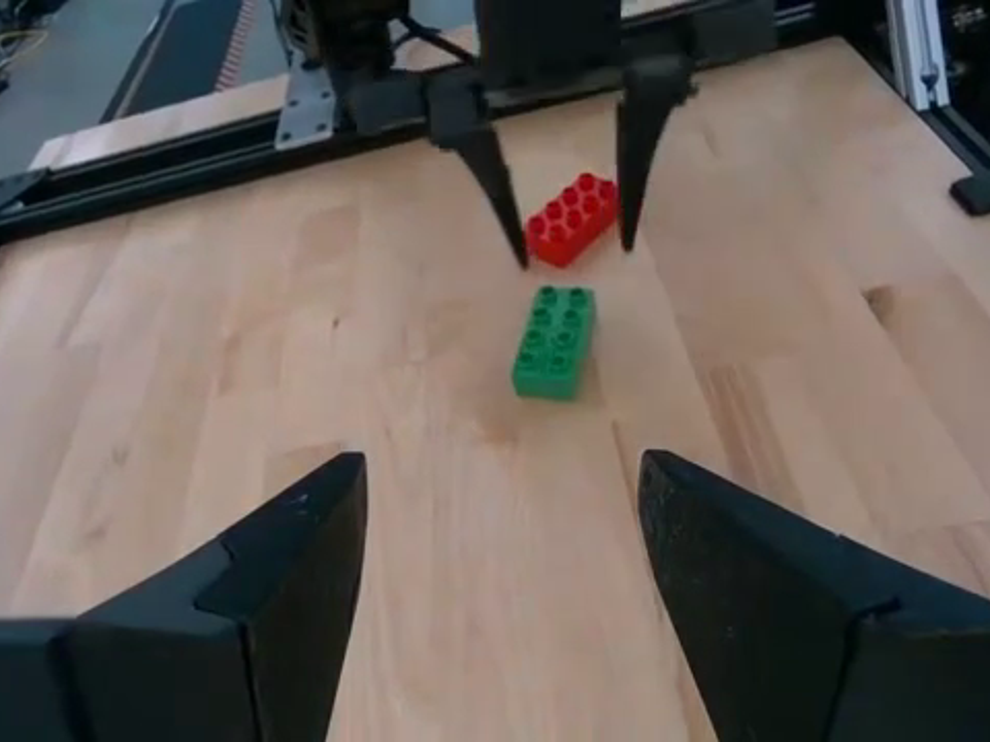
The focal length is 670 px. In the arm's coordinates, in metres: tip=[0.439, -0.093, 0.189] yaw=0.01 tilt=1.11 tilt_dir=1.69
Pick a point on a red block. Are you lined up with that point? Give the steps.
Red block: pixel (572, 217)
Spot straight below the gripper: below the image
Gap right in the image ~ 0.035 m
Gap up in the image ~ 0.293 m
Image right, in the arm's axes = (cos(yaw), sin(yaw)) = (cos(0.01), sin(0.01)) = (1.000, 0.010)
Image up, in the arm's axes = (-sin(yaw), cos(yaw)) = (-0.010, 1.000)
Move = gap right * image right + gap up * image up = 0.035 * (1.000, 0.010) + 0.293 * (-0.010, 1.000) = (0.032, 0.293) m
Goal = tip + move = (0.439, -0.093) + (0.032, 0.293) = (0.471, 0.200) m
Distance to move = sqrt(0.032**2 + 0.293**2) = 0.295 m
Lined up (within 0.02 m)? 0.295 >= 0.02, so no
